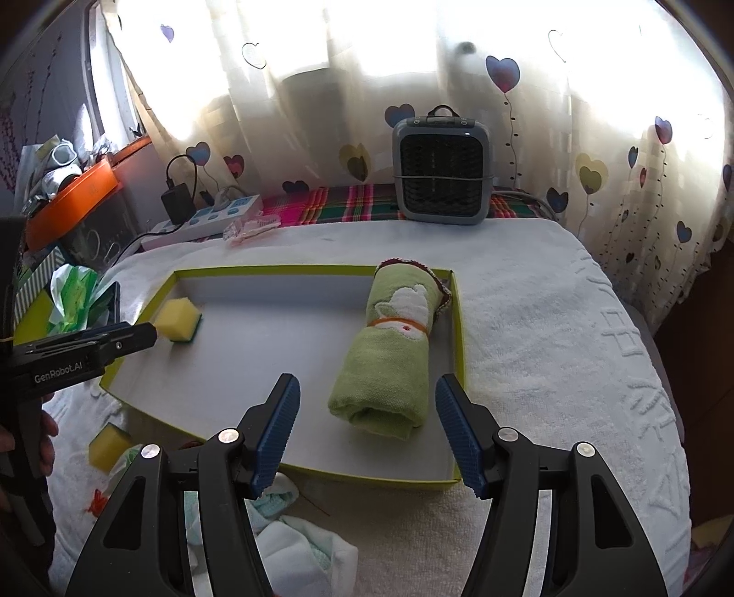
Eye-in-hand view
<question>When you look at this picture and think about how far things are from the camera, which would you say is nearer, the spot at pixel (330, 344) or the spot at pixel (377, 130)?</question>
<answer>Going with the spot at pixel (330, 344).</answer>
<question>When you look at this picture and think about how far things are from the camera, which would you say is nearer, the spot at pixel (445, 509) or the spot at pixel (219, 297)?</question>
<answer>Going with the spot at pixel (445, 509).</answer>
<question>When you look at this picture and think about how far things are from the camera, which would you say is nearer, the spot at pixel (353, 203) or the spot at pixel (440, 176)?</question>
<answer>Going with the spot at pixel (440, 176).</answer>
